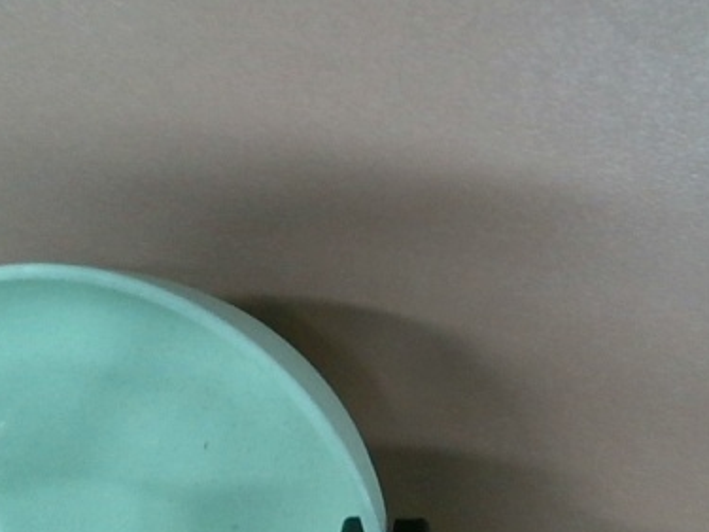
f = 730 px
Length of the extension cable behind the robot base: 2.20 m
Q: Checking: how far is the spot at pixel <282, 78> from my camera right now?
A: about 18.1 cm
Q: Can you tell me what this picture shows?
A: A pale green round dish, partly out of frame, sits on a plain brownish surface with soft shadows beside it and two small dark tips at the bottom edge.
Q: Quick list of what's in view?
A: pale green round dish, two dark gripper tips
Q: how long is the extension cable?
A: The extension cable is 2.20 m long.
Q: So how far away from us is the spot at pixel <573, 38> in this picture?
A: about 16.5 cm
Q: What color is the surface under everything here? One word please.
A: Brown
